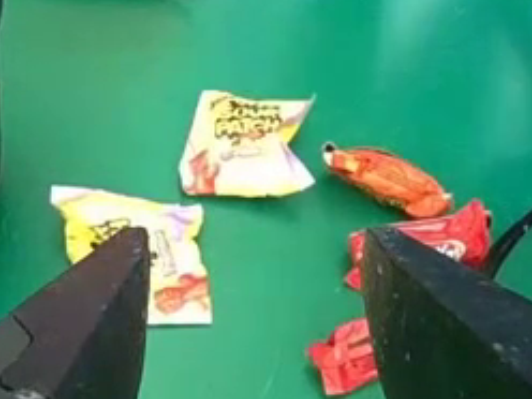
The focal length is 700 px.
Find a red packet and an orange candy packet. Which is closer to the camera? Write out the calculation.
Red packet: pixel (342, 357), depth ≈ 31.5 cm
Orange candy packet: pixel (393, 183), depth ≈ 37.7 cm
Depths: 31.5 < 37.7
Answer: red packet
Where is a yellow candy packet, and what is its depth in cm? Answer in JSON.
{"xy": [241, 164], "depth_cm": 38.6}
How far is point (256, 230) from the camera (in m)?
0.374
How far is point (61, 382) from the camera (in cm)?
6.1
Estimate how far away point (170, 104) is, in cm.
43.6
